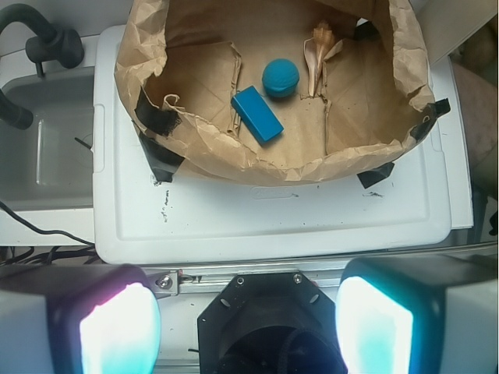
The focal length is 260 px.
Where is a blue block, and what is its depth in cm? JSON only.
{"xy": [259, 118], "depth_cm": 28.0}
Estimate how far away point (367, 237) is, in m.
0.279
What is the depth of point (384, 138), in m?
0.267
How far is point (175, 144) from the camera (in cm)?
18.5
